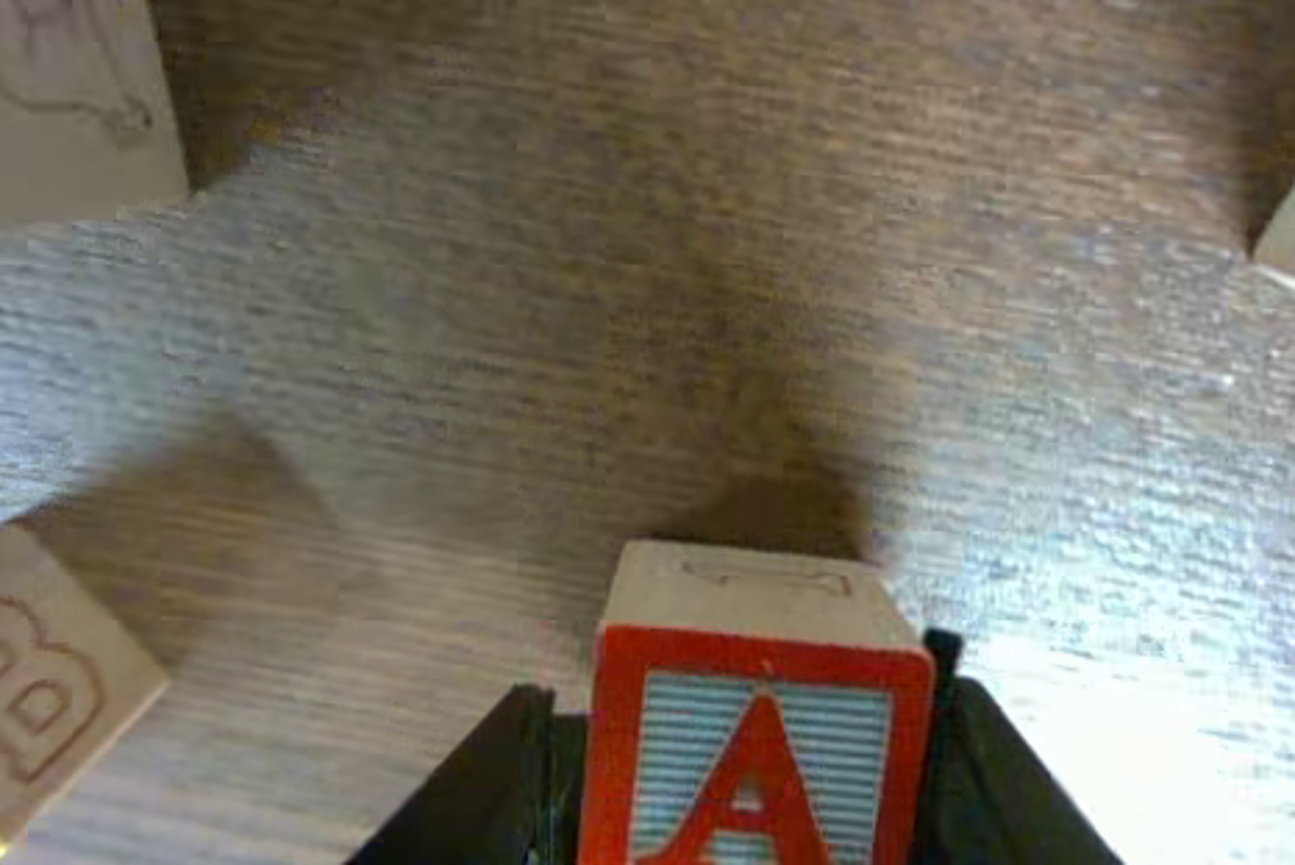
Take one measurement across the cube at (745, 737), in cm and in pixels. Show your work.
True size ~ 3.0 cm
Opposite edges: (593, 722), (925, 755)
Apparent size = sqrt((925 - 593)**2 + (755 - 722)**2) = 334 px
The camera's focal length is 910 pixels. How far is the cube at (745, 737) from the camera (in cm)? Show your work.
Depth = focal length * true size / apparent size = 910 * 3.0 / 334 = 8.2 cm
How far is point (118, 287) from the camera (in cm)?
10.5
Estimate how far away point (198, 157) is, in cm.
9.9
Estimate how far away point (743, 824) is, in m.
0.082
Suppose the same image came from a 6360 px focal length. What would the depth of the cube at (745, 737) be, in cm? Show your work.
Depth = focal length * true size / apparent size = 6360 * 3.0 / 334 = 57.1 cm
